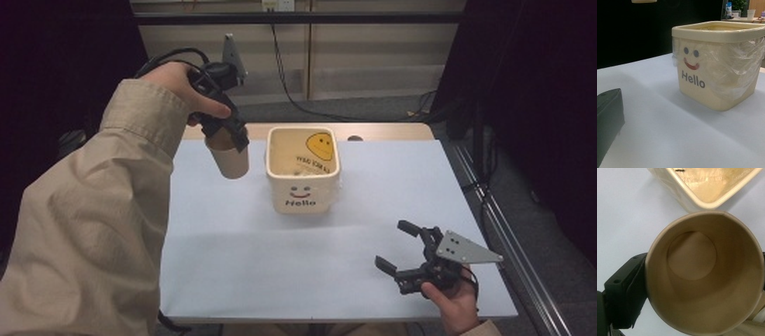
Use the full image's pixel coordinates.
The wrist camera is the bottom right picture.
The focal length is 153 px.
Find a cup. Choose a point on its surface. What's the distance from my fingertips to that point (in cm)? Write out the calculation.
Where the fingertips would meet: pixel (703, 262), depth ~ 11.4 cm
Cup: pixel (703, 273), depth ~ 15.8 cm
Forward = object depth - fingertip depth = 15.8 - 11.4 = 4.4 cm
Right of the fingertips ~ 0.4 cm
Down from the fingertips ~ 1.5 cm
Straight-line distance = sqrt(forward**2 + right**2 + down**2) = sqrt(4.4**2 + 0.4**2 + 1.5**2) = 4.7 cm
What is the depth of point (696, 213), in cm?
7.0
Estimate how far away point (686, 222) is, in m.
0.079
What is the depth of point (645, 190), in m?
0.339
